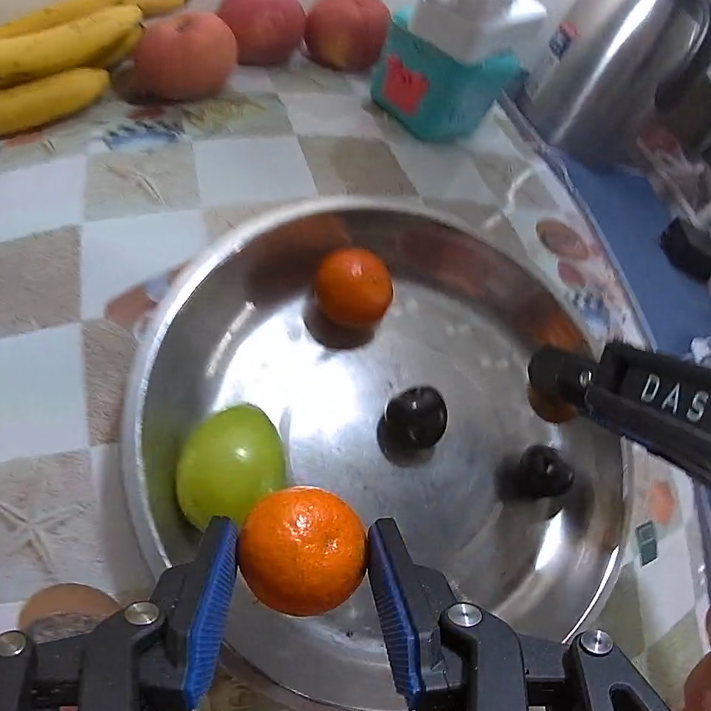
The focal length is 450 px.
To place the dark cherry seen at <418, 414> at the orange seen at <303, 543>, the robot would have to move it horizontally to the left in the image.
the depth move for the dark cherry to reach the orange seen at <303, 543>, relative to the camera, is closer
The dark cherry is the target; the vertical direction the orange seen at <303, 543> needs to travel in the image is up.
